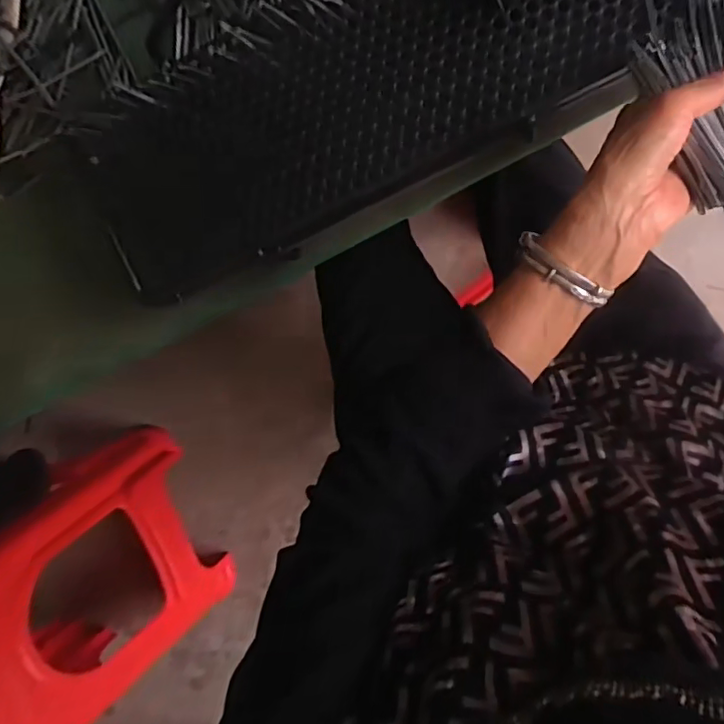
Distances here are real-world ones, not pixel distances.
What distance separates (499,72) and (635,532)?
28.2 cm

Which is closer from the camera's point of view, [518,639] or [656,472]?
[518,639]

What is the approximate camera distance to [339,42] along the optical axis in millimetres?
363

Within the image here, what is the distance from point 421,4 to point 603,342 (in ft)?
0.952

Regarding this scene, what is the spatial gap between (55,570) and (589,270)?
1.463m

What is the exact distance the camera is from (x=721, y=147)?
0.282 metres

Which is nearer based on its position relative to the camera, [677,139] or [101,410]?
[677,139]

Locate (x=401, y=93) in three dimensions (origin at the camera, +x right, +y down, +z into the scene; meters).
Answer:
(0.027, -0.179, 0.357)

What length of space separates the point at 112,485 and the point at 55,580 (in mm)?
417

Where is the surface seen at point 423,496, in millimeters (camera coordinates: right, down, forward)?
(40, 74, 352)

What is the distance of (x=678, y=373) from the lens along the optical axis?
42.0cm

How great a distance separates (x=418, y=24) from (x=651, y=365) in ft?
1.003

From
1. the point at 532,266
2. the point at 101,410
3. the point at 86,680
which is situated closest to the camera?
the point at 532,266

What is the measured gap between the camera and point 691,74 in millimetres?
287

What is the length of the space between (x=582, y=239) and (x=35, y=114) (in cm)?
48.5

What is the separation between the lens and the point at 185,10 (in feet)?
1.532

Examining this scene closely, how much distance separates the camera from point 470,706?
23.6 cm

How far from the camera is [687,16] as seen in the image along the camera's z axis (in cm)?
29.2

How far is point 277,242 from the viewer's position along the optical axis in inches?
17.32

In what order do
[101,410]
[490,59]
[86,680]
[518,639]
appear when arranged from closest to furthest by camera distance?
[518,639]
[490,59]
[86,680]
[101,410]

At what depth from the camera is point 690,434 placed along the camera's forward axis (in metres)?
0.369

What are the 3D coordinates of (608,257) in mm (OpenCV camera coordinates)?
(135, -57, 288)

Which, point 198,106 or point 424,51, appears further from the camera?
point 198,106
